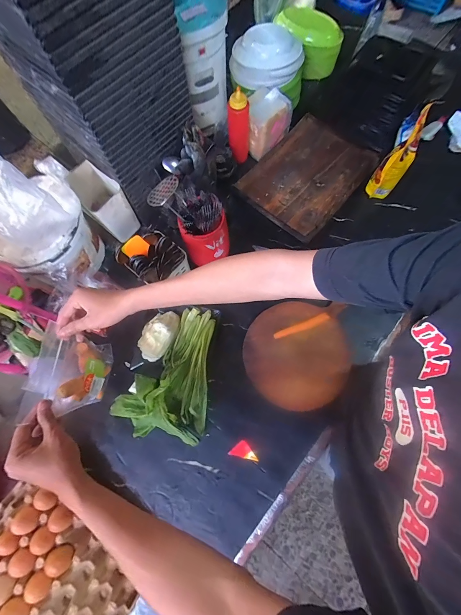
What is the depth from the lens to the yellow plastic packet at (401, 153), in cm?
69.9
